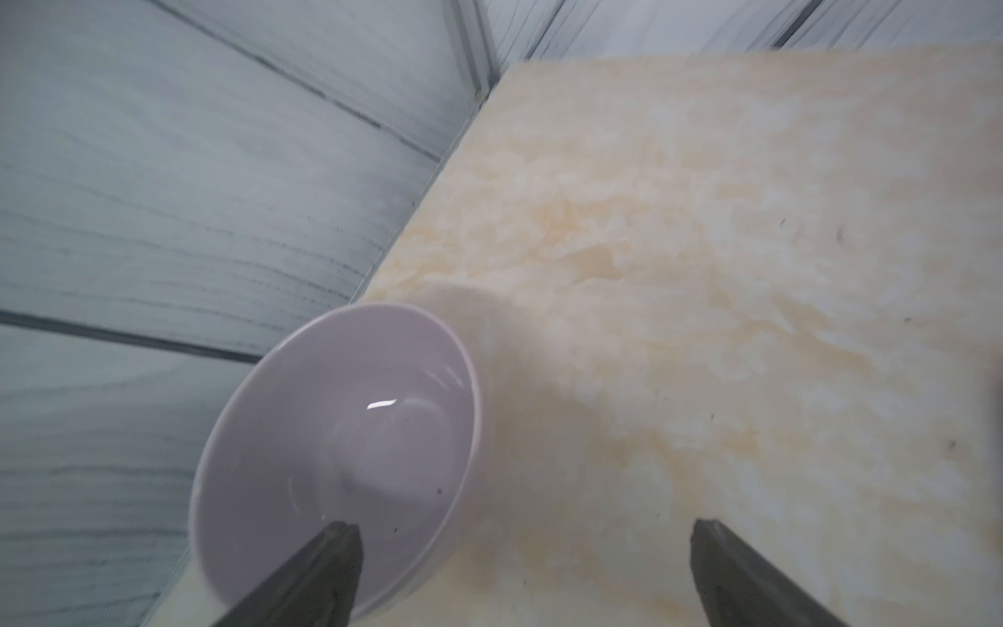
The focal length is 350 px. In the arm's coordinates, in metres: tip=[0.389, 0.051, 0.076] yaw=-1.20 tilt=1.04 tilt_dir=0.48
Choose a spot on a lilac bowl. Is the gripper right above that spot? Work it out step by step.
Lilac bowl: pixel (337, 433)
Going straight down, the gripper lands at: (535, 530)
Gap right in the image: about -0.097 m
Gap up in the image: about 0.041 m
Image right, in the arm's axes = (cos(yaw), sin(yaw)) = (cos(-1.20), sin(-1.20)) = (0.362, -0.932)
Image up, in the arm's axes = (-sin(yaw), cos(yaw)) = (0.932, 0.362)
Move = gap right * image right + gap up * image up = -0.097 * (0.362, -0.932) + 0.041 * (0.932, 0.362) = (0.003, 0.105) m
Target = tip + move = (0.389, 0.051) + (0.003, 0.105) = (0.392, 0.156) m
Length of the move = sqrt(0.003^2 + 0.105^2) = 0.105 m
Lined up (within 0.02 m)? 0.105 >= 0.02, so no
